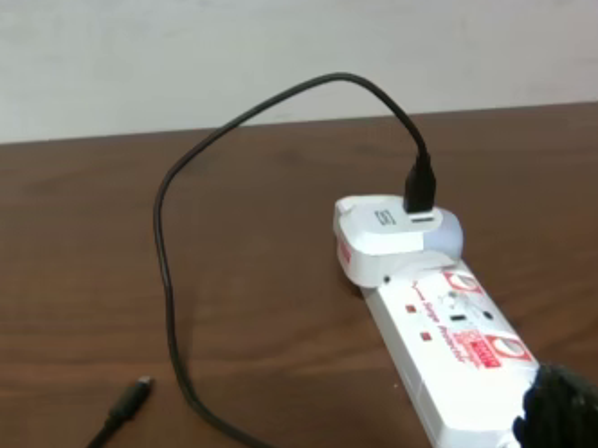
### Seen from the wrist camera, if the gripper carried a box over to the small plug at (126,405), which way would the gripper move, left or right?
Left

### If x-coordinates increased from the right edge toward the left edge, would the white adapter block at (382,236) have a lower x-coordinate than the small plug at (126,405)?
Yes

